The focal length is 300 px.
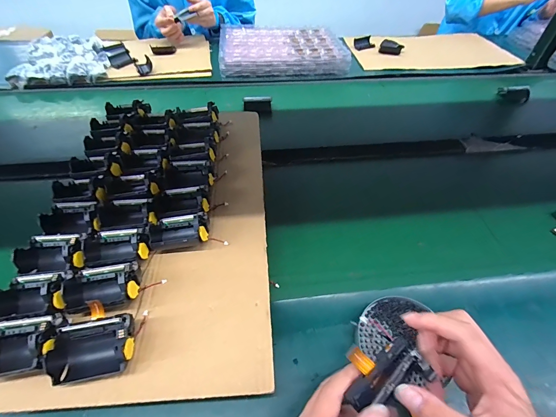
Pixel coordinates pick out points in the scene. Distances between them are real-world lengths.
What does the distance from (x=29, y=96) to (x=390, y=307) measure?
94.0 cm

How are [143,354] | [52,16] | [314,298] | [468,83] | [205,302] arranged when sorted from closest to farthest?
[143,354] < [205,302] < [314,298] < [468,83] < [52,16]

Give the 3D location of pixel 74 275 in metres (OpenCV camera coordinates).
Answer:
(-0.237, 0.078, 0.351)

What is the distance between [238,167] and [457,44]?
0.940m

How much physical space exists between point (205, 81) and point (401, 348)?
80.0cm

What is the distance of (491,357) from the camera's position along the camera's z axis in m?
0.239

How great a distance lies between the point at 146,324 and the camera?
1.111 ft

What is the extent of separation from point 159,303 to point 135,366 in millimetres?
69

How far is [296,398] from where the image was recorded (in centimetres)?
33.9

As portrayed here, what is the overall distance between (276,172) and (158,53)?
60.8 cm

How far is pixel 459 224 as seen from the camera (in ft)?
1.736

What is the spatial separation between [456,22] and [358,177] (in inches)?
38.66

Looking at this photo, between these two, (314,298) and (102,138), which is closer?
(314,298)

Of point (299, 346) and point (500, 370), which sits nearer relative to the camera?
point (500, 370)

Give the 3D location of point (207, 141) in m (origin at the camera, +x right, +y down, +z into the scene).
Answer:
(-0.114, -0.108, 0.488)

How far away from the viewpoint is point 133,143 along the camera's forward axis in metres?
0.508

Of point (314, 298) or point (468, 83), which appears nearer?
point (314, 298)

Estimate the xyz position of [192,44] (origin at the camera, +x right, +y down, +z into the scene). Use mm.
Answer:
(-282, -541, 998)

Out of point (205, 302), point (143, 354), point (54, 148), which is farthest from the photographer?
point (54, 148)

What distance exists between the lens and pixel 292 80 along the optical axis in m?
0.868

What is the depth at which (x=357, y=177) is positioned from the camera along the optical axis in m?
0.677

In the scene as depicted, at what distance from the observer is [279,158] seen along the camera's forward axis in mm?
626

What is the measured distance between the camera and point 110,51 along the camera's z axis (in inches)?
34.10
